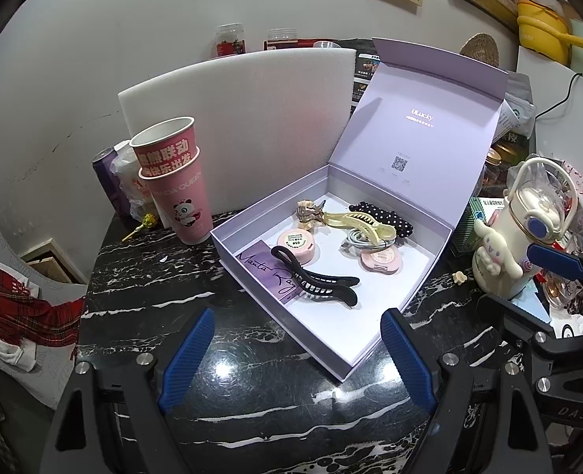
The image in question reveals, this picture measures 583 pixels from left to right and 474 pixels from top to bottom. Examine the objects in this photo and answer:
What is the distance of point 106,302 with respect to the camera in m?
0.281

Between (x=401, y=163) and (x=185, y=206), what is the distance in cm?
30.4

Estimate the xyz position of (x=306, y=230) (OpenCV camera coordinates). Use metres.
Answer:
(0.020, -0.009, 0.326)

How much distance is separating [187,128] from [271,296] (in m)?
0.210

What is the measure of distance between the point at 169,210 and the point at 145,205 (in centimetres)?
12.7

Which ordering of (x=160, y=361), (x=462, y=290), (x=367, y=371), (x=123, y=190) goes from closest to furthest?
1. (x=160, y=361)
2. (x=367, y=371)
3. (x=462, y=290)
4. (x=123, y=190)

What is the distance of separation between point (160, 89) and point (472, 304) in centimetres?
50.6

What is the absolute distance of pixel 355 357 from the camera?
0.736ft

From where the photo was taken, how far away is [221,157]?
1.097 feet

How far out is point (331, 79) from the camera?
0.295 m

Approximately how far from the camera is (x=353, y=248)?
326 millimetres

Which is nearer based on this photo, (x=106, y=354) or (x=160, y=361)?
(x=160, y=361)

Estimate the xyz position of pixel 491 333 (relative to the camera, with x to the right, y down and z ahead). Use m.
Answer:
(0.259, 0.123, 0.214)

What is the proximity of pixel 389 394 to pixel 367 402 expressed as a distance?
2.4cm

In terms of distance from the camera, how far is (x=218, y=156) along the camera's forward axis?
33.2 cm

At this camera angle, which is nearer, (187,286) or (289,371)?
(289,371)

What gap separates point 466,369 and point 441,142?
0.315m

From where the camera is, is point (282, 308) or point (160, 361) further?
point (282, 308)

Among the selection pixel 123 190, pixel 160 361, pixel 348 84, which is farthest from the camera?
pixel 123 190

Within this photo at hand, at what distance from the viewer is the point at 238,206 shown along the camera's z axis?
1.310ft

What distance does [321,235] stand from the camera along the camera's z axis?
34.8 cm

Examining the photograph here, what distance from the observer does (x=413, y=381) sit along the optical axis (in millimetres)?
69

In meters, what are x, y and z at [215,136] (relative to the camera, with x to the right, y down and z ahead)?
(-0.109, -0.143, 0.310)
